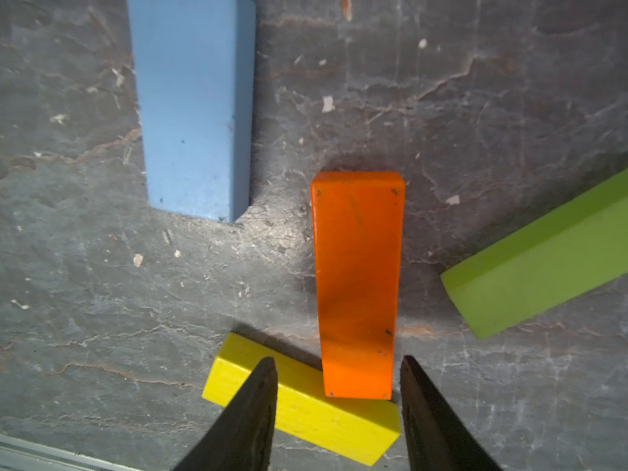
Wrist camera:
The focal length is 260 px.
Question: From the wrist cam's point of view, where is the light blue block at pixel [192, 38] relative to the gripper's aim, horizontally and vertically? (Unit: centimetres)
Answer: 4.0 left / 9.9 up

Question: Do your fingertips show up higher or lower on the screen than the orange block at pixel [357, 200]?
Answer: lower

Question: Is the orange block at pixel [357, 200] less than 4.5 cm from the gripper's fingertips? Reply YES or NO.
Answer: NO

